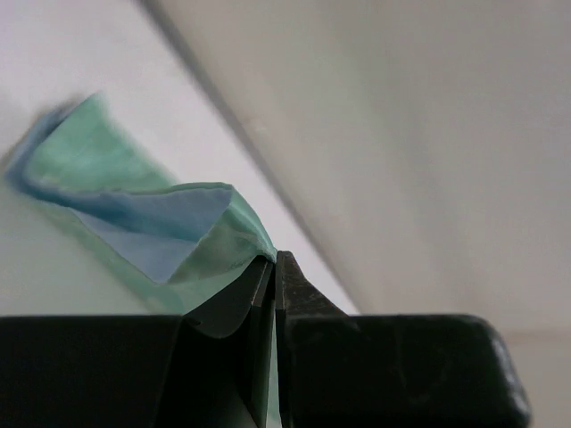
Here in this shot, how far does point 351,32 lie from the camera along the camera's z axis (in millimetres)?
473

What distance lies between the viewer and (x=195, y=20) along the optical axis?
499 millimetres

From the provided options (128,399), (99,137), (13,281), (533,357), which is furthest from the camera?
(533,357)

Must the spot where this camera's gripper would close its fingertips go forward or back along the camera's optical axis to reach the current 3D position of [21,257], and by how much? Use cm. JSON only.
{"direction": "forward", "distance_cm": 14.1}

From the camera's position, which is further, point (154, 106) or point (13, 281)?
point (154, 106)

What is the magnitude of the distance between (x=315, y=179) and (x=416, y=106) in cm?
21.8

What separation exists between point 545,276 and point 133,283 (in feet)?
2.578

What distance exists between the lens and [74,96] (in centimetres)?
38.0

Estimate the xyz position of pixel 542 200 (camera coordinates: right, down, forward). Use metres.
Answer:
(0.437, -0.032, 0.591)

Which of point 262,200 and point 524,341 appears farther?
point 524,341

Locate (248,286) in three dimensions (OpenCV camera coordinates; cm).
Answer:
(-1.1, 1.9, 9.9)

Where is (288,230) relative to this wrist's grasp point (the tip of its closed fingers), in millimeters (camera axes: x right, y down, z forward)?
(7, 7, 570)

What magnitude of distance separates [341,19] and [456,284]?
0.615 m

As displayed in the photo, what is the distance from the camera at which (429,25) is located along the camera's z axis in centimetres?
44.9

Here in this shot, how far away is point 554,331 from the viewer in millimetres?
836

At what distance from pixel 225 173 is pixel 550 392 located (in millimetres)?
855

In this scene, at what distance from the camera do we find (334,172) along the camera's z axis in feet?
2.100

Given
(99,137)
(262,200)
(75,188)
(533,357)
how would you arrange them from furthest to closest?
(533,357), (262,200), (99,137), (75,188)

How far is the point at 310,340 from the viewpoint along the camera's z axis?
3.2cm

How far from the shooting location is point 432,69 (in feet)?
1.593

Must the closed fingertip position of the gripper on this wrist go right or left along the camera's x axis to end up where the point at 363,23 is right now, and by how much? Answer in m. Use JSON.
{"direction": "right", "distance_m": 0.107}

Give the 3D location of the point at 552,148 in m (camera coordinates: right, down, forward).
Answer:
(0.403, -0.107, 0.525)

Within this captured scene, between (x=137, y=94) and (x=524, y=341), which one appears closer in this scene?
(x=137, y=94)

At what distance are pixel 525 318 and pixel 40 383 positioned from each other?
102.0cm

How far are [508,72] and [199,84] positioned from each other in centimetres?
45.4

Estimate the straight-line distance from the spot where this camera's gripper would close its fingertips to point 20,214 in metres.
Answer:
0.270

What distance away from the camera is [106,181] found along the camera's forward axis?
0.376m
